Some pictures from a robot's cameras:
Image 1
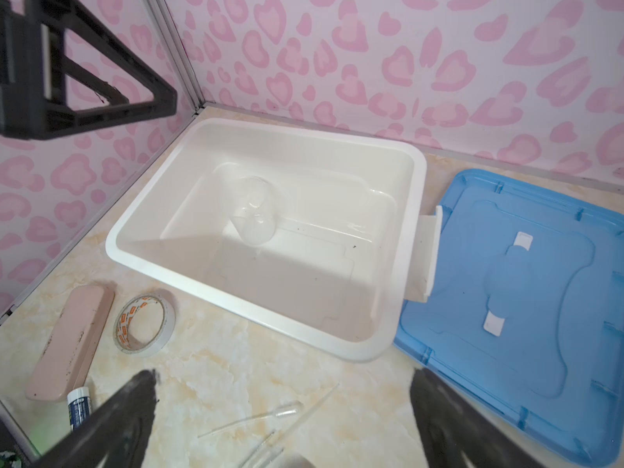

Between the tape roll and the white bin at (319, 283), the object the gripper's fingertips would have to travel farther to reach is the tape roll.
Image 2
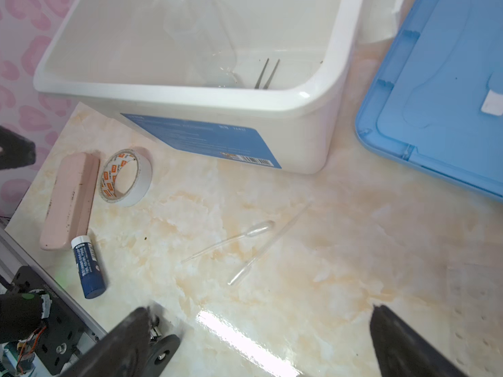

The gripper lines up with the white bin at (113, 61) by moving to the left.
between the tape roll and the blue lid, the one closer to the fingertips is the blue lid.
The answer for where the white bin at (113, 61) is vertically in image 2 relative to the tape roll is up.
